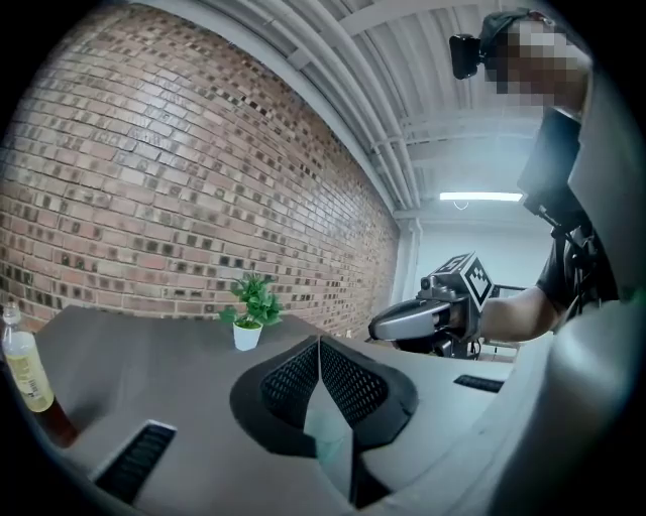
Q1. If I'm looking through this camera, how far away is point (382, 211)?
A1. 2.25 m

Q2. Depth estimate for point (391, 244), please.
A2. 2.75 m

Q3. If I drew a straight line from point (382, 211) to point (351, 228), how long would it be?
A3. 1.05 m

Q4. How far is point (351, 228) from where the picture was taken?
A4. 1.54 m

Q5. depth from camera for point (303, 370)
A5. 0.08 m

Q6. Tell me the distance from the viewpoint to point (389, 305).
A6. 3.17 m

Q7. Need to know if point (296, 384) is further from the camera than point (330, 250).
A7. no

Q8. How far are point (296, 384) and point (391, 244) from each other?
A8. 3.02 m

